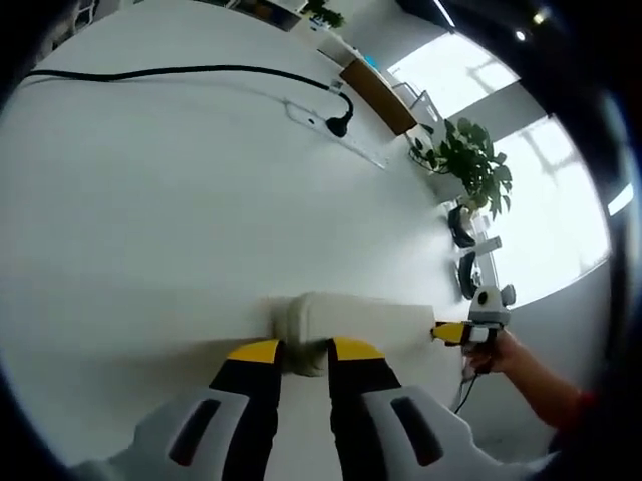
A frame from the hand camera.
Prompt: Tell me the distance from the viewpoint to point (252,342). Answer in mm.
Response: 126

Prompt: Which is farther from the spot the photo was taken from, point (209,375) or point (363,301)?
Response: point (363,301)

Prompt: How far off is point (216,74) from whoever took this picture, in mm?
Response: 184

